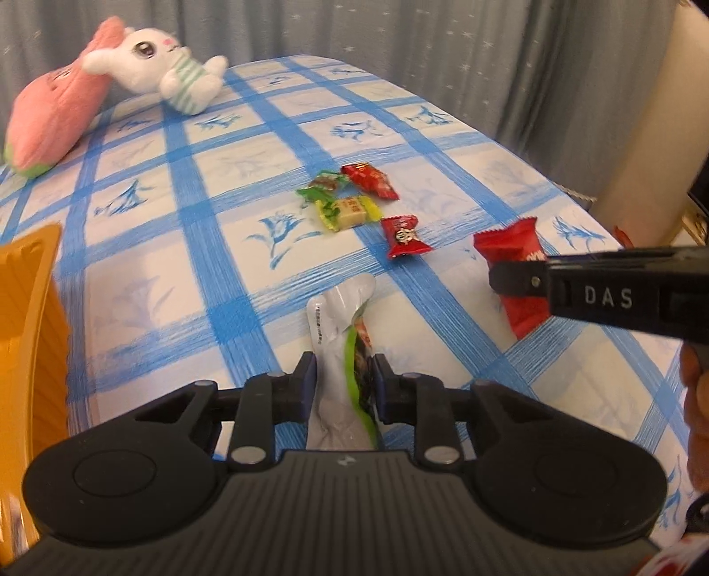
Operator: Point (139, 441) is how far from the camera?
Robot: About 57mm.
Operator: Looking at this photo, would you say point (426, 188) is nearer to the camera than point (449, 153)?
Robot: yes
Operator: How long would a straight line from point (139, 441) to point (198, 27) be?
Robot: Close to 699mm.
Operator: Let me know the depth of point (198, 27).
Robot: Looks like 451mm.
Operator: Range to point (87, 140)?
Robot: About 348mm.
